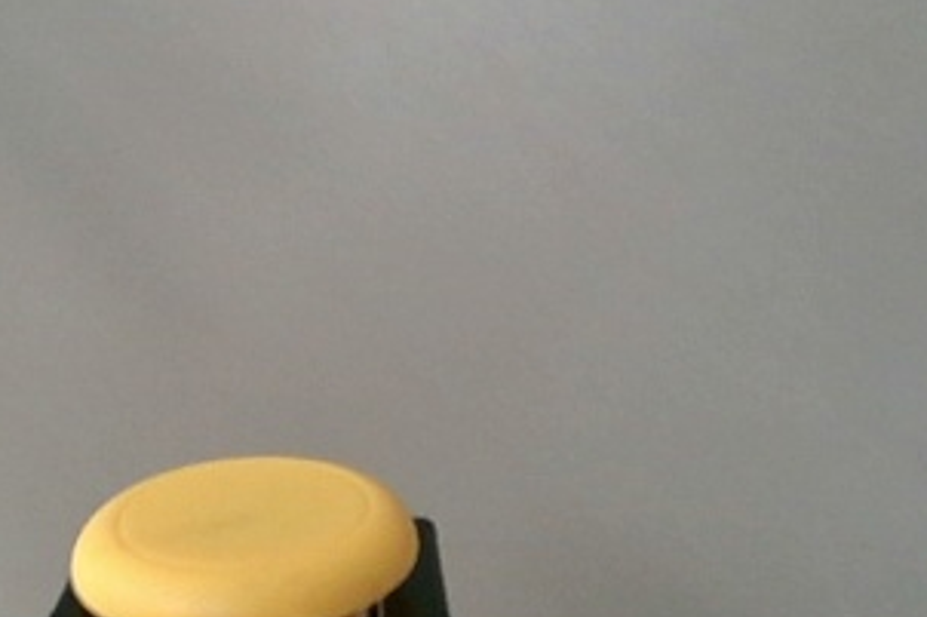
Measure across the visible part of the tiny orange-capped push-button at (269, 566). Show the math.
Actual size: about 3.7 cm
Endpoints: (72, 566), (409, 566)
Size in the image = 409 - 72 = 337 px
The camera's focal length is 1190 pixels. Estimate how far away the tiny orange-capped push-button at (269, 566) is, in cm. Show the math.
Distance from the camera = focal length * actual size / size in the image = 1190 * 3.7 / 337 = 13.1 cm
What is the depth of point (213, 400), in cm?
42.6
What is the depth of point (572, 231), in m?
0.39
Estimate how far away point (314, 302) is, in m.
0.42
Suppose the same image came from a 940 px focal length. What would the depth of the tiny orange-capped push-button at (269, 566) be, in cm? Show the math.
Distance from the camera = focal length * actual size / size in the image = 940 * 3.7 / 337 = 10.3 cm
